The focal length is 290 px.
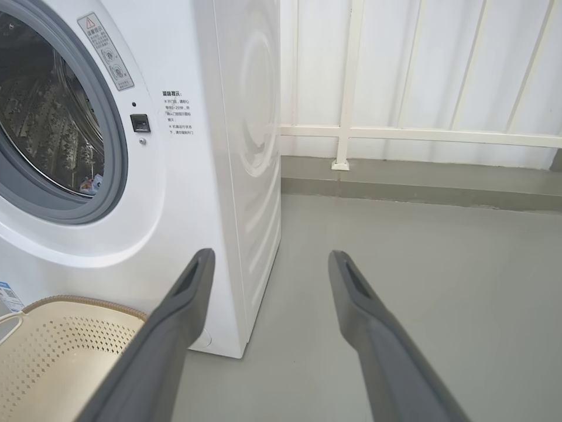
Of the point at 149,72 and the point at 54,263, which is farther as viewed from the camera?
the point at 54,263

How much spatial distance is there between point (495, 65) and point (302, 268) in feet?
2.97

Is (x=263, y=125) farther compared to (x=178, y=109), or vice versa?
(x=263, y=125)

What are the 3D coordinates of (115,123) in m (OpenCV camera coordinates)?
(-0.203, -0.107, 0.335)

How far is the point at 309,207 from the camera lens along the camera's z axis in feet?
3.32

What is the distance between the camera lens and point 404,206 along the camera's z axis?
3.284 feet

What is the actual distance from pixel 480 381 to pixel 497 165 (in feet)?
3.08

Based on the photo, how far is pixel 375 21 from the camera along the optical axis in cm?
92.7

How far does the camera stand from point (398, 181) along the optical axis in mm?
1020

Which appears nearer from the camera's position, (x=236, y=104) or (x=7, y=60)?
(x=236, y=104)

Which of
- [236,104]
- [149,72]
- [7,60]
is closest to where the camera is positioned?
[149,72]

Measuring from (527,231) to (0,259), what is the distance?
4.243ft

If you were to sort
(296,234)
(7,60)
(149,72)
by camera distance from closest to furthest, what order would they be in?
(149,72) → (7,60) → (296,234)

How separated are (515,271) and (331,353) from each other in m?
0.52

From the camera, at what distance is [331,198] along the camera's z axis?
1.06 meters

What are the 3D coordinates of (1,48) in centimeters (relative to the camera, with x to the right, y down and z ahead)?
(-44.7, -26.1, 40.6)

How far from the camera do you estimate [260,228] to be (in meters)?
0.56

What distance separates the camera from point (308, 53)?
99.3 centimetres

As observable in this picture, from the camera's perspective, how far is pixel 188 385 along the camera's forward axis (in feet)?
1.60

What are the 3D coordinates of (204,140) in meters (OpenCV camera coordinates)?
(-0.084, -0.077, 0.309)

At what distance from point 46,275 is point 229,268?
1.216 feet

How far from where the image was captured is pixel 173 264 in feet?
1.37

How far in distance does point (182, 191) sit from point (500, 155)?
4.159 feet
